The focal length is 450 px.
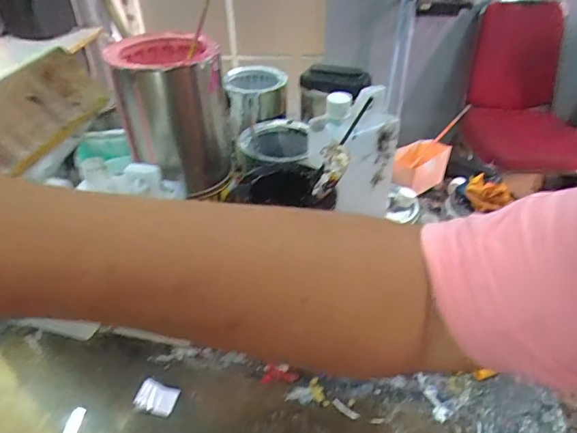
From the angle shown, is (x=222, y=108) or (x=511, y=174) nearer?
(x=222, y=108)

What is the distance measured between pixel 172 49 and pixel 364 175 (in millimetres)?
254

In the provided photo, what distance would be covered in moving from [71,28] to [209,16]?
0.664 m

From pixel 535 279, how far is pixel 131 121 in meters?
0.372

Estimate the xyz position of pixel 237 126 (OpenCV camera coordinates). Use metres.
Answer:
(-0.083, -0.148, 0.735)

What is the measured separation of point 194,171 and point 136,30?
1782mm

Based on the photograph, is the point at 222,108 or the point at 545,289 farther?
the point at 222,108

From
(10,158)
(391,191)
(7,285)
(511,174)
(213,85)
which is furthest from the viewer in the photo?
(511,174)

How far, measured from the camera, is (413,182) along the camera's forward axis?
75.5 centimetres

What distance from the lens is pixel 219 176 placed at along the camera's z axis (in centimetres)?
50.6

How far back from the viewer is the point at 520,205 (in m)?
0.252

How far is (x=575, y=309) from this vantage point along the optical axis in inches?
8.21

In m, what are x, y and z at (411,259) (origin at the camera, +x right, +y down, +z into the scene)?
(0.064, 0.022, 0.232)

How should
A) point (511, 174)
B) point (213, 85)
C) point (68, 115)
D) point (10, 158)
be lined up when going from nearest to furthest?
point (10, 158) → point (68, 115) → point (213, 85) → point (511, 174)

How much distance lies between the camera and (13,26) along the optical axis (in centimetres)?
168.8

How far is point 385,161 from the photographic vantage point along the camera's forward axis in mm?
536

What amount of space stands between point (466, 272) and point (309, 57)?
218.5 centimetres

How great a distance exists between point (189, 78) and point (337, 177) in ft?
0.567

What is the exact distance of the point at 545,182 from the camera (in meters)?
1.705

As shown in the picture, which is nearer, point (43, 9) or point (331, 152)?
point (331, 152)

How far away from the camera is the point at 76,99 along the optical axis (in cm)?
23.4

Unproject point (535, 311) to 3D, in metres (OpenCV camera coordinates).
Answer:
(0.118, 0.045, 0.215)

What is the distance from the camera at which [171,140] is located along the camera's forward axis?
1.473 feet
